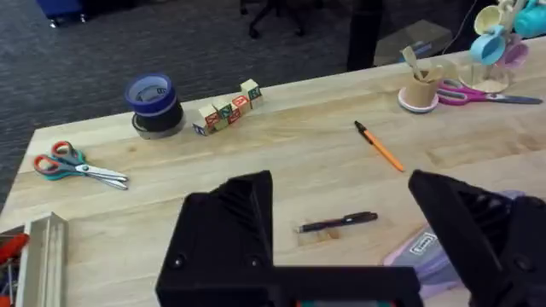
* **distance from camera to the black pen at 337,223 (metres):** 0.52
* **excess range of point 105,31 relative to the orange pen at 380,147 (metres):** 2.13
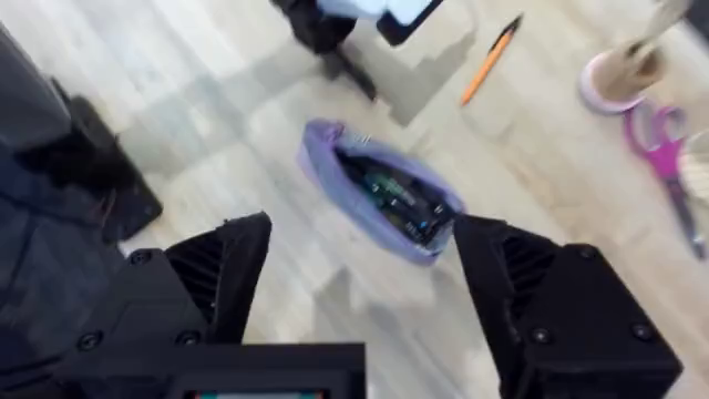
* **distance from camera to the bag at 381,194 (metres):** 0.49
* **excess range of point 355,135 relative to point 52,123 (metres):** 0.17
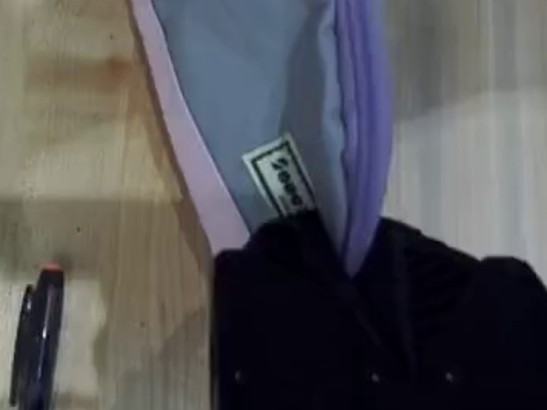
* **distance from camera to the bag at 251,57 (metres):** 0.19
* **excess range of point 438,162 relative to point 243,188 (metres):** 0.10
